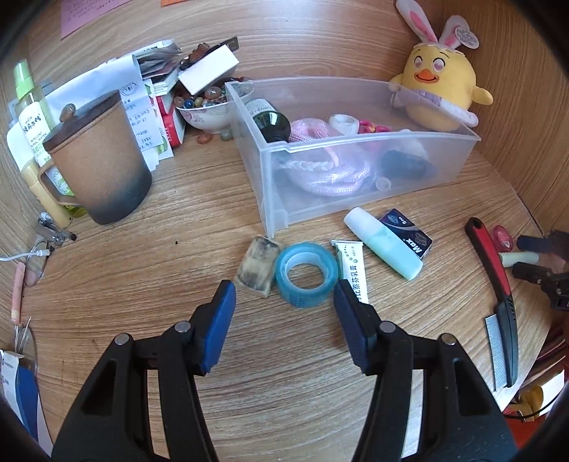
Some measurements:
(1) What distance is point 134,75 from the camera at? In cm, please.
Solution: 13.1 centimeters or so.
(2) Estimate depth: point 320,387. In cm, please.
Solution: I'd say 10.1 centimeters.
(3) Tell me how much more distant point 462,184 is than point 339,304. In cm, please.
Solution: About 11.6 centimeters.
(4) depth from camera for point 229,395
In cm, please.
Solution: Point 229,395 sits about 9.7 centimeters away.
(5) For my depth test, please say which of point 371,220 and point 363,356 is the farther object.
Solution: Point 371,220 is farther.
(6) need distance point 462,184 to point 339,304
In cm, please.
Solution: Roughly 26.1 centimeters in a straight line.
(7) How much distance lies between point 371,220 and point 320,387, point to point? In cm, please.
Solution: I get 12.4 centimeters.
